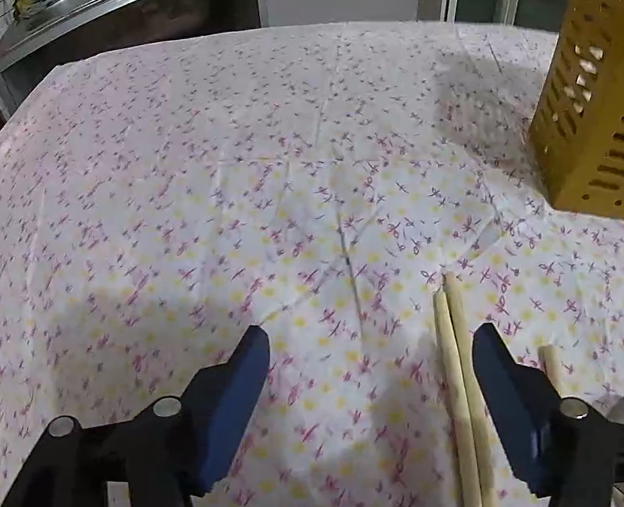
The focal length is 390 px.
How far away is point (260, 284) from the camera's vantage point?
16.5cm

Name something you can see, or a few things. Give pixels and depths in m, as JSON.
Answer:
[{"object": "flowered tablecloth", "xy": [218, 187], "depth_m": 0.201}]

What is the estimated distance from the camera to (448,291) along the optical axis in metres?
0.155

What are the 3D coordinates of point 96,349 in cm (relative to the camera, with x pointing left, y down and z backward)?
(9.8, 4.3, -15.1)

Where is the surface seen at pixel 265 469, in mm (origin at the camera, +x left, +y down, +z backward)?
(19, 76, -121)

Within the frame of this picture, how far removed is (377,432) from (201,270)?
0.102 meters

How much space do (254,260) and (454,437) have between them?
0.111 m

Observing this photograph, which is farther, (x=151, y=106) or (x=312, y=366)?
(x=151, y=106)

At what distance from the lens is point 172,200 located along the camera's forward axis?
0.653 feet

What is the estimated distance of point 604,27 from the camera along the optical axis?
11.3 cm

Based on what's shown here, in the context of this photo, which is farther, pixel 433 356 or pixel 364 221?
pixel 364 221

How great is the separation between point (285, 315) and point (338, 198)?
0.218 ft

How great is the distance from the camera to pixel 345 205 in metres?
0.186

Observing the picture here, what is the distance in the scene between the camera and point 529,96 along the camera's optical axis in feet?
0.773

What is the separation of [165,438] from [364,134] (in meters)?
0.191

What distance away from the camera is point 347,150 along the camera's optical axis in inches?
8.22

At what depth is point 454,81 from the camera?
0.248 m

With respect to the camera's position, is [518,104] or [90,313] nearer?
[90,313]
